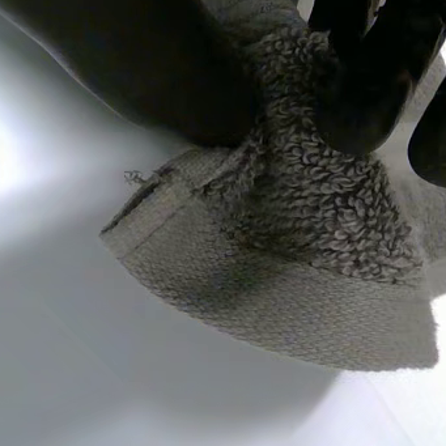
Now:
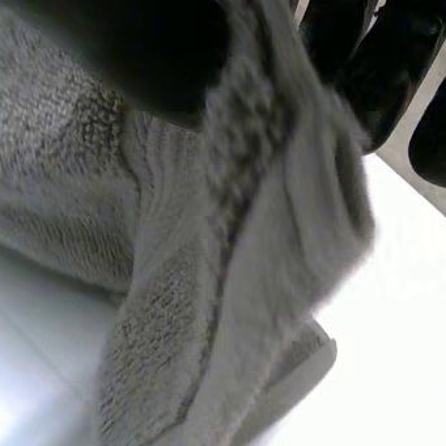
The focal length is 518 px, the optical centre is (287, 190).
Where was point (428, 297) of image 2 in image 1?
out of view
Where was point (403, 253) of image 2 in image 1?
out of view
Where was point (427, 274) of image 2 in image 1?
out of view
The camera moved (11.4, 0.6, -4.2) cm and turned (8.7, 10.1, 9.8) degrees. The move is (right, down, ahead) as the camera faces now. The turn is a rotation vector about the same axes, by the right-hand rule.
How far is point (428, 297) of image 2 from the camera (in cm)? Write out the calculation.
In image 1: out of view, so can't triangulate
Depth by eye: about 53.2 cm
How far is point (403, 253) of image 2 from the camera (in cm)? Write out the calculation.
In image 1: out of view, so can't triangulate
Depth by eye: about 57.0 cm
